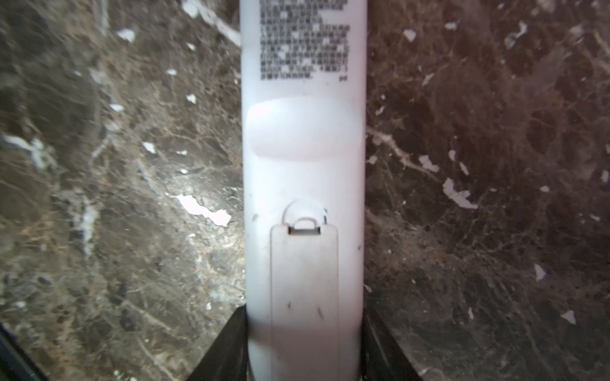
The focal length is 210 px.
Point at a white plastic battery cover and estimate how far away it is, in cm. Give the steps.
Pixel: (303, 83)
Endpoints: (244, 190), (363, 190)
Span in pixels = 363 - 244 = 119 px
True span ≈ 4.5 cm
Depth = focal length * true span / span in pixels = 210 * 4.5 / 119 = 7.9 cm
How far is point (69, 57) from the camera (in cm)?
11.3
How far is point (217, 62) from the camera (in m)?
0.11
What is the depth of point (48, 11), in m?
0.11
